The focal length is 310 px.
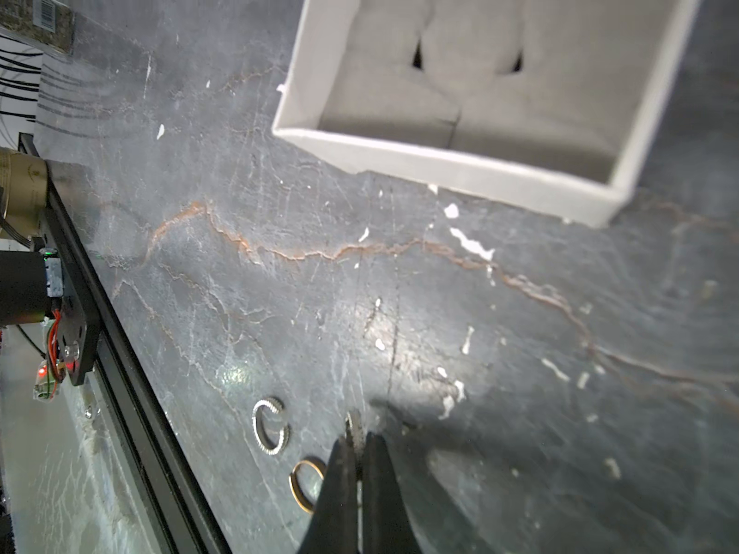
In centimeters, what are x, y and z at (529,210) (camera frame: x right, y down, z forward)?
(4.0, -1.6, 7.9)

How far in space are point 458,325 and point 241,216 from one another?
0.110 metres

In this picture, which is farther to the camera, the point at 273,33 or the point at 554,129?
the point at 273,33

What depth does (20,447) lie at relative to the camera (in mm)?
426

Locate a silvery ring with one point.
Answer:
(353, 427)

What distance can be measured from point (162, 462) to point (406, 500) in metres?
0.171

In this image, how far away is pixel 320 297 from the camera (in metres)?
0.117

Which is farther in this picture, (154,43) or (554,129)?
(154,43)

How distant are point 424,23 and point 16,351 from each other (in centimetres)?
67.3

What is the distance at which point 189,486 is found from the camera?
0.168m

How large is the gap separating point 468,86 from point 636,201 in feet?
0.143

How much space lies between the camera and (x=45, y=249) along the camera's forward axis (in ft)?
0.945

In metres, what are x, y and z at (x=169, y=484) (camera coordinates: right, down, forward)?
(-0.119, 0.115, 0.180)

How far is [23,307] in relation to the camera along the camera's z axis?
0.260 m

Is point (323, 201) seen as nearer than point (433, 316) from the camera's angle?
No

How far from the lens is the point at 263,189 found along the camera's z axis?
136 mm

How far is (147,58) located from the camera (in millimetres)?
202

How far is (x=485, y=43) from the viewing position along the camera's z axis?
72 mm
